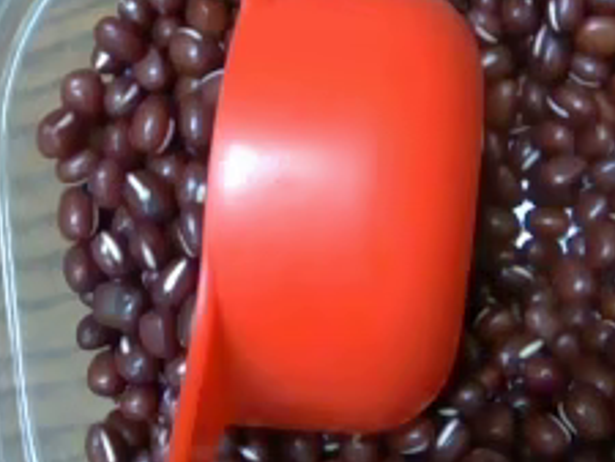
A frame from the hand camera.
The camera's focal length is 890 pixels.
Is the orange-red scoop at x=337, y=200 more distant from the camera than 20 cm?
no

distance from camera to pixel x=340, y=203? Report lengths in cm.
about 10 cm

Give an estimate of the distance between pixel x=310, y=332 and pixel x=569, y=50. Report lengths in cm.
about 7 cm

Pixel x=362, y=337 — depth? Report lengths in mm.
about 100 mm

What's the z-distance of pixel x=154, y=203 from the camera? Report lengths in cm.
about 13 cm

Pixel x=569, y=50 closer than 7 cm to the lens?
no

